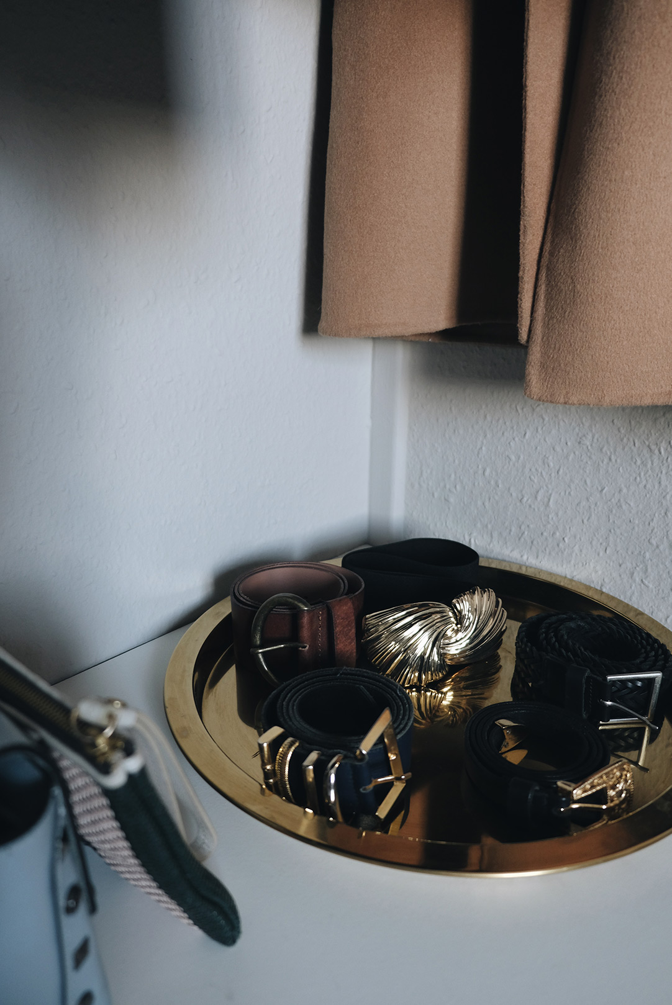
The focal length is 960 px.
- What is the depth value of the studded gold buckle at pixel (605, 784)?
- 51.7 centimetres
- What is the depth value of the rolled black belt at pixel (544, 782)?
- 51.0 centimetres
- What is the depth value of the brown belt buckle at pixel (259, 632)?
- 62.0 centimetres
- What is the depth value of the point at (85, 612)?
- 65.3 centimetres
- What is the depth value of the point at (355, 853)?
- 49.1 centimetres
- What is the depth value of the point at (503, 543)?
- 81.7 centimetres
